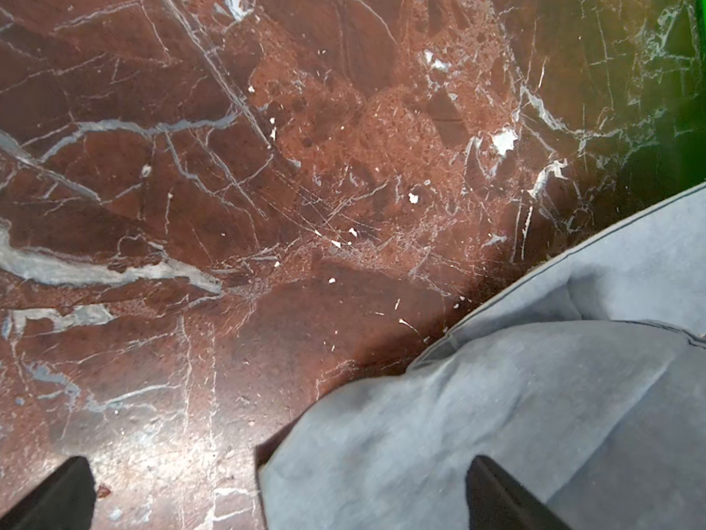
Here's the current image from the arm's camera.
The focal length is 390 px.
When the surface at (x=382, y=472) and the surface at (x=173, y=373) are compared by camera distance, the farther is the surface at (x=382, y=472).
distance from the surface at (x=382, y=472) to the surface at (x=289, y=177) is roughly 145mm
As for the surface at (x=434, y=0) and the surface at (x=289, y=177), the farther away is the surface at (x=434, y=0).
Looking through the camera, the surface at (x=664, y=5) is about 348mm away.
